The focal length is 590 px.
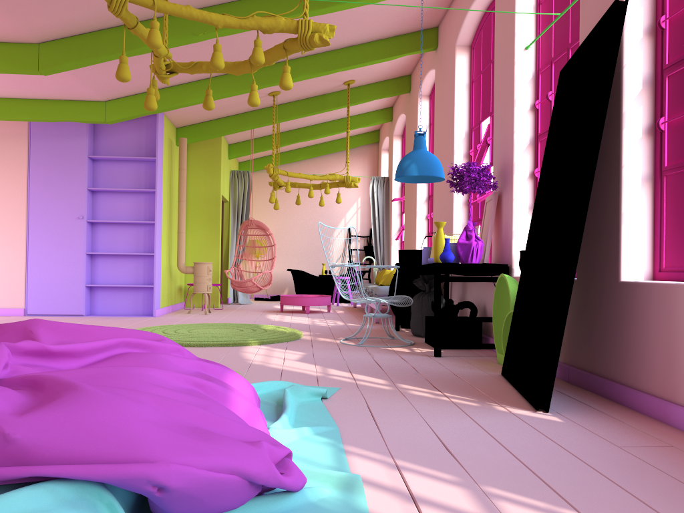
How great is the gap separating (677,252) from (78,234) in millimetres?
7790

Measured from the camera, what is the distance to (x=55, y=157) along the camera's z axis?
8.57 m

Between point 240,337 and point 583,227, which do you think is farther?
point 240,337

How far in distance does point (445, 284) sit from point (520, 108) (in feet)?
8.56

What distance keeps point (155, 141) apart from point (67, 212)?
1634mm

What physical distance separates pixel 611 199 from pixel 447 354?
2224mm

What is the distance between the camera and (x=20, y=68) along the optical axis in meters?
5.84

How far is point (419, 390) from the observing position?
3692mm

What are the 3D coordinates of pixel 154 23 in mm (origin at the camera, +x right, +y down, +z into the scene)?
(-1190, -1522, 3763)

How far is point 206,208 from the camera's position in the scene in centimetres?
1091

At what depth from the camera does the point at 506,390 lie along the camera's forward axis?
12.2ft

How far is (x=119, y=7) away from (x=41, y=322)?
7.24ft

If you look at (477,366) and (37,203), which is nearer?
(477,366)

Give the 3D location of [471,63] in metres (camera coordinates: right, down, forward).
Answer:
(1.59, -2.45, 7.28)

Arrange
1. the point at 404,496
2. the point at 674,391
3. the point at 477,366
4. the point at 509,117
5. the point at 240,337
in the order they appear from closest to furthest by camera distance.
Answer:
1. the point at 404,496
2. the point at 674,391
3. the point at 477,366
4. the point at 509,117
5. the point at 240,337

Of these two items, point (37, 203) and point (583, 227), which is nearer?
point (583, 227)

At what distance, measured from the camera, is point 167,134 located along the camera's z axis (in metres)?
9.28

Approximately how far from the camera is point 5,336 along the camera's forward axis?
101 inches

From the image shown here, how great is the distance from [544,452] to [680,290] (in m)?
1.13

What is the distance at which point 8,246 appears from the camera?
8.54 m

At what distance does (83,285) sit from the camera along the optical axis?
28.2 feet

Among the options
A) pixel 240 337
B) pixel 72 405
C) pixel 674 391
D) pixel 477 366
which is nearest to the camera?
pixel 72 405

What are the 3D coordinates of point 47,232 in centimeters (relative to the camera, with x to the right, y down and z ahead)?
(-426, -44, 856)
